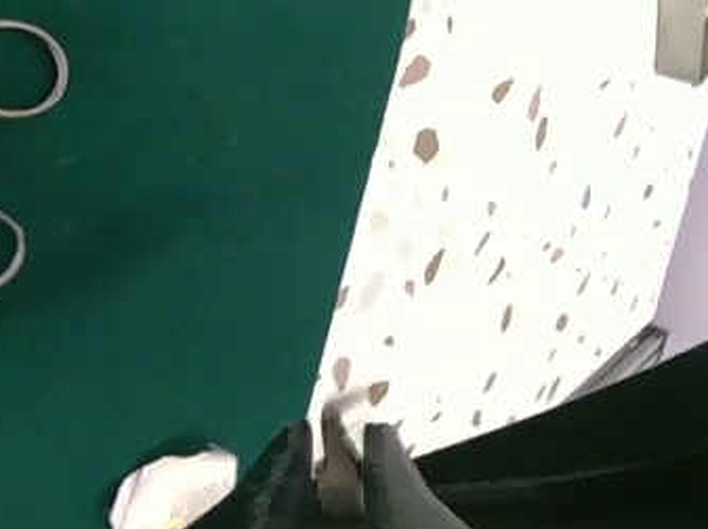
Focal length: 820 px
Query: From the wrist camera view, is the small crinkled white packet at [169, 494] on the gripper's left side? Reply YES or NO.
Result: YES
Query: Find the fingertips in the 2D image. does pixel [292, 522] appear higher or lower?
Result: In the 2D image, pixel [292, 522] appears lower than the fingertips.
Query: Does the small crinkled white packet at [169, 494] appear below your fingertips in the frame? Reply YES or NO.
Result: YES.
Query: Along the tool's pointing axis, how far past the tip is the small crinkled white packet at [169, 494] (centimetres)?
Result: Roughly 6.4 cm ahead of the tips.
